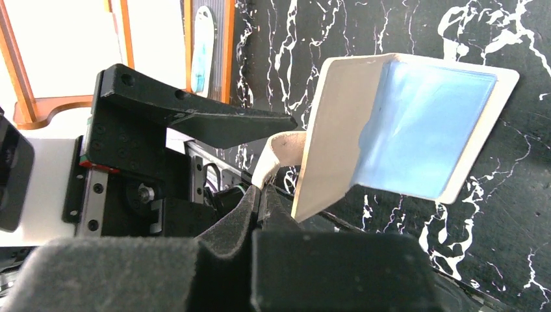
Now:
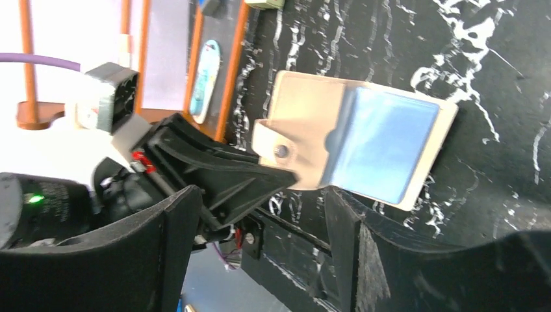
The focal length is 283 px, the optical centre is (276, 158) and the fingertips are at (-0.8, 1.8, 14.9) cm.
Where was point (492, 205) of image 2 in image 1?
[548, 177]
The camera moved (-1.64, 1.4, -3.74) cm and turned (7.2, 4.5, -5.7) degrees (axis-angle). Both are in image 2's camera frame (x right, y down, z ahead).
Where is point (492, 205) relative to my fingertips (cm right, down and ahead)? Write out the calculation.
Same point in image 1: (548, 177)
Lens distortion: small
With the camera's turn undone = (548, 177) rotated by (-7.2, -4.5, 5.7) degrees = (509, 235)
Disparity in y = 235 - 205 = 30 px
Pixels from centre = 235 - 158 = 77 px
Depth = (focal length · move down - pixels from centre · move ahead) / disparity = (283 · 1.4 - 77 · (-3.74)) / 30 = (396.2 - (-287.98)) / 30 = 684.18 / 30 = 22.8 cm
Right of the camera ≈ 17.7 cm
Down from the camera ≈ 3.8 cm
From the fingertips = (right, down, depth) - fingertips = (17.7, 3.8, 22.8) - (-0.8, 1.8, 14.9) = (18.5, 2.0, 7.9) cm
Between the fingers? no
